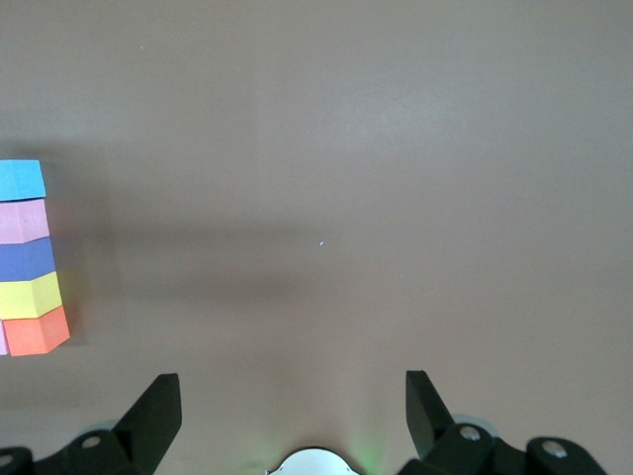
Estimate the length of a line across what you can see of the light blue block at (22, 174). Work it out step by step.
True span ~ 6.1 cm
Endpoints: (22, 159), (22, 199)
Span in pixels = 199 - 159 = 40 px
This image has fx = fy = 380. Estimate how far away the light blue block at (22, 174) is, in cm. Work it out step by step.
Distance from the camera = focal length * true span / span in pixels = 380 * 6.1 / 40 = 58.0 cm
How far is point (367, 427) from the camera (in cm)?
70.6
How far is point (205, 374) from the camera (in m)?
0.69
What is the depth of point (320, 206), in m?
0.62
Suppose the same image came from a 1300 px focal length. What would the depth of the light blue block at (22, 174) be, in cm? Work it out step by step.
Distance from the camera = focal length * true span / span in pixels = 1300 * 6.1 / 40 = 198.2 cm
